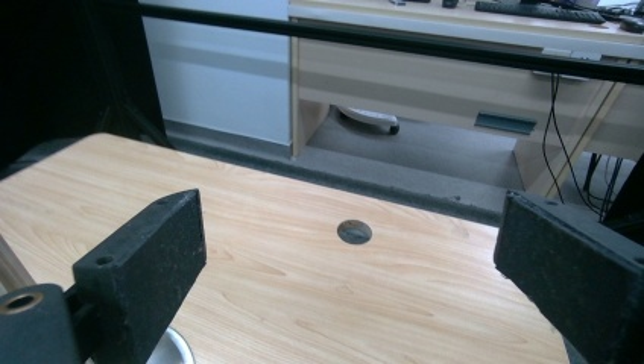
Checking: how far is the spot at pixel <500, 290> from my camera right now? Approximately 40.1 centimeters
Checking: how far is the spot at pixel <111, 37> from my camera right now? Approximately 131.7 centimeters
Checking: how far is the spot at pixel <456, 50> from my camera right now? Approximately 94.0 centimeters
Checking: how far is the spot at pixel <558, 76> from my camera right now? Approximately 117.3 centimeters
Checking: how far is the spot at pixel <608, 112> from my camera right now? Approximately 118.8 centimeters
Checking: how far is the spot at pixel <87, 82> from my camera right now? Approximately 156.5 centimeters
